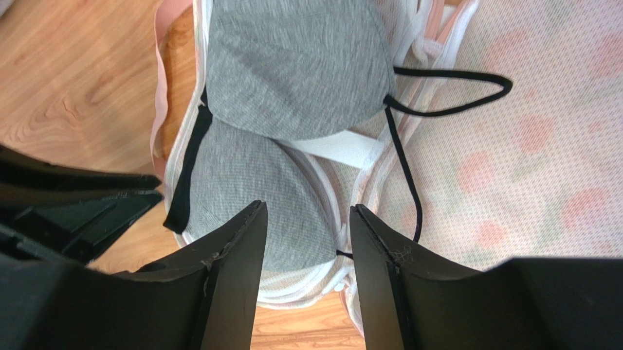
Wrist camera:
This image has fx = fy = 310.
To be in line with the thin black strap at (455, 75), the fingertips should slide 9.3 cm right.
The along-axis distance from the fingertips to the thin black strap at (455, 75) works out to 9.0 cm.
